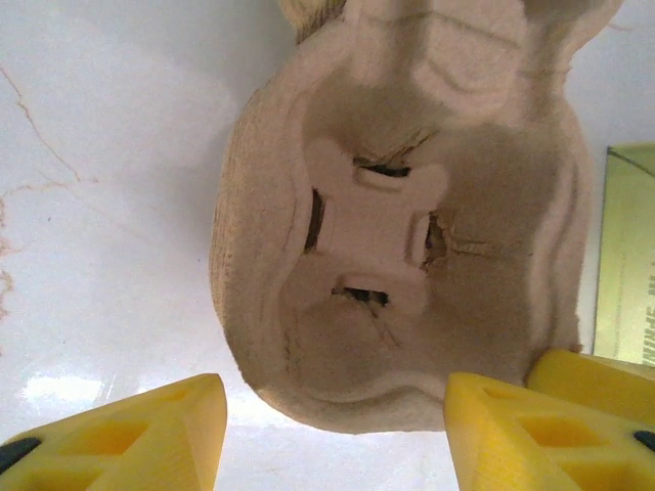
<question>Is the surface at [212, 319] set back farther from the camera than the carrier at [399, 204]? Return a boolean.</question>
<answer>True</answer>
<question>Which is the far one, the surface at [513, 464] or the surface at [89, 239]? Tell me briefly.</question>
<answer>The surface at [89, 239] lies farther out.</answer>
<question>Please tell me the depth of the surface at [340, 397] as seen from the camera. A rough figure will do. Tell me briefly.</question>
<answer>That's 11 centimetres.</answer>
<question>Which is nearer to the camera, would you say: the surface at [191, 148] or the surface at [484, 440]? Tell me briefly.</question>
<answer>The surface at [484, 440], it seems.</answer>
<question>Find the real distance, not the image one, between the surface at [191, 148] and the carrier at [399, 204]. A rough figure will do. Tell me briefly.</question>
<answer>Roughly 8 centimetres.</answer>
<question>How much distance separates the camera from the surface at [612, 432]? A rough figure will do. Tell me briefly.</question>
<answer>Its depth is about 6 centimetres.</answer>
